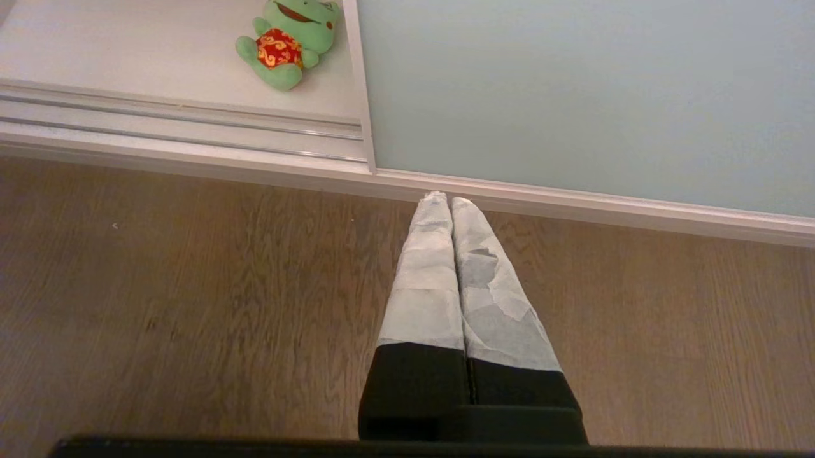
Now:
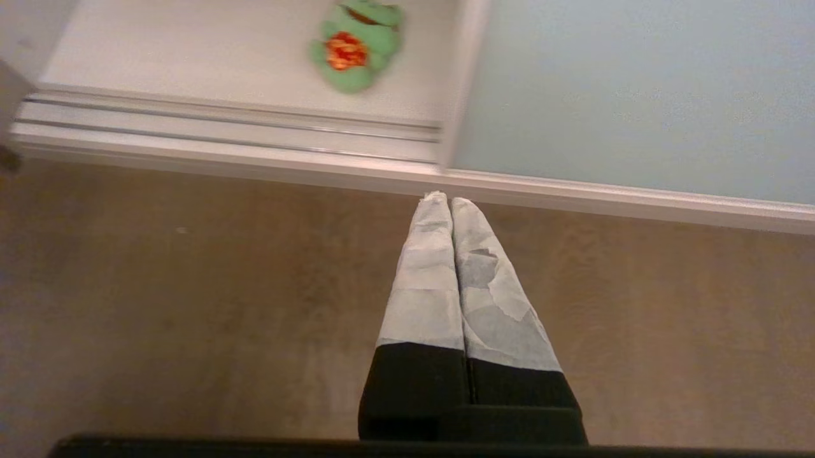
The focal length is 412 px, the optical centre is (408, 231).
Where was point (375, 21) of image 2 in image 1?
[309, 19]
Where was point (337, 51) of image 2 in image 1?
[268, 48]
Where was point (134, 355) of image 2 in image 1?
[57, 350]
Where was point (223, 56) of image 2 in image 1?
[161, 52]
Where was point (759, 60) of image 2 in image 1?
[650, 60]
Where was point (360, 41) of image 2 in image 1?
[292, 38]
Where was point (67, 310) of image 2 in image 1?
out of view
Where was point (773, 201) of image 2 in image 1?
[708, 206]
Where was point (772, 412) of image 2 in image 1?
[701, 420]
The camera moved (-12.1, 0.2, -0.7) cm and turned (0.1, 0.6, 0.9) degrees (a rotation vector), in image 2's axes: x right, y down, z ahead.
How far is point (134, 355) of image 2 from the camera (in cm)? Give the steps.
In image 1: (57, 350)
Lens distortion: small
Without the rotation = (57, 350) rotated by (-0.1, -0.6, -0.9) degrees = (51, 357)
Parallax in x = 51 - 134 = -83 px
Pixels from centre = 51 - 408 = -357 px
Depth = (focal length × move right - pixels from centre × move ahead) / parallax = (412 × (-12.1) - (-357) × (-0.7)) / (-83) = (-4985.2 - 249.9) / (-83) = -5235.1 / (-83) = 63.1 cm
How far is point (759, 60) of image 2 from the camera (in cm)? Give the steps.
In image 1: (650, 60)
Lens distortion: small
Without the rotation = (650, 60) rotated by (-0.1, -0.6, -0.9) degrees = (641, 58)
Parallax in x = 641 - 759 = -118 px
Pixels from centre = 641 - 408 = 233 px
Depth = (focal length × move right - pixels from centre × move ahead) / parallax = (412 × (-12.1) - 233 × (-0.7)) / (-118) = (-4985.2 - (-163.1)) / (-118) = -4822.1 / (-118) = 40.9 cm
